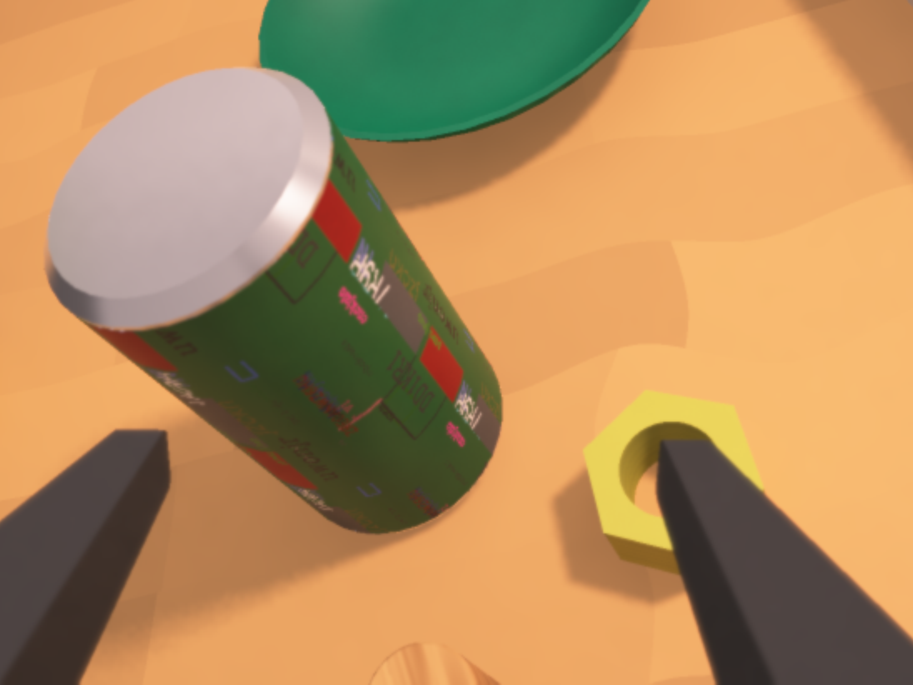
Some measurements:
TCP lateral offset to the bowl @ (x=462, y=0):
9 mm right.
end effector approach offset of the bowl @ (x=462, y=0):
267 mm.
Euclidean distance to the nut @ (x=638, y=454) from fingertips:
114 mm.
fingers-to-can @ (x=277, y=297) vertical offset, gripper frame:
11 mm up.
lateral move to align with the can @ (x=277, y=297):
27 mm left.
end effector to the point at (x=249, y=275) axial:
37 mm.
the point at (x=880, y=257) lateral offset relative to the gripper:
123 mm right.
